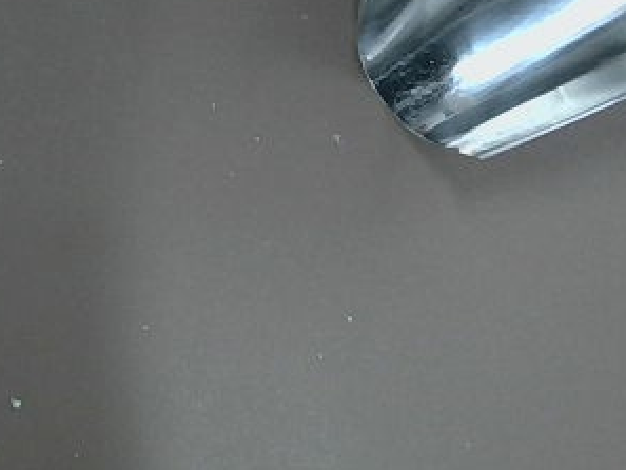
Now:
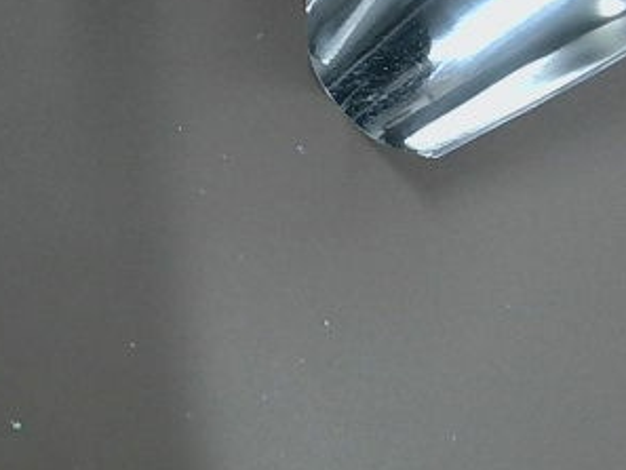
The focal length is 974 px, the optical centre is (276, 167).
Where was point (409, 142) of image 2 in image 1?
[453, 140]
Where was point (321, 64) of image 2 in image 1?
[368, 56]
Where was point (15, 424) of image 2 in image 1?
[13, 402]
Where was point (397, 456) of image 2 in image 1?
[407, 461]
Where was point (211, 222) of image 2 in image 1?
[237, 207]
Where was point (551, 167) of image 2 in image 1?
[588, 178]
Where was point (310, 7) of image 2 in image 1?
out of view
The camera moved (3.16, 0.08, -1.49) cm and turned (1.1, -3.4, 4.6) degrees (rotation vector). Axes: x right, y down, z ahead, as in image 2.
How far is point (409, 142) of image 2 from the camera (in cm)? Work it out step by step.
In image 1: (453, 140)
Lens distortion: small
With the camera's turn undone = (453, 140) rotated by (-1.1, 3.4, -4.6) degrees = (511, 142)
Shift in x = 511 − 409 = 102 px
Pixels from centre = 511 − 276 = 235 px
Depth = (focal length × move right − pixels from centre × move ahead) / shift = (974 × 3.16 − 235 × (-1.49)) / 102 = (3077.84 − (-350.15)) / 102 = 3427.99 / 102 = 33.6 cm
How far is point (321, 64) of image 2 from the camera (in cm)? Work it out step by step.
In image 1: (368, 56)
Lens distortion: small
With the camera's turn undone = (368, 56) rotated by (-1.1, 3.4, -4.6) degrees = (418, 65)
Shift in x = 418 − 321 = 97 px
Pixels from centre = 418 − 276 = 142 px
Depth = (focal length × move right − pixels from centre × move ahead) / shift = (974 × 3.16 − 142 × (-1.49)) / 97 = (3077.84 − (-211.58)) / 97 = 3289.42 / 97 = 33.9 cm
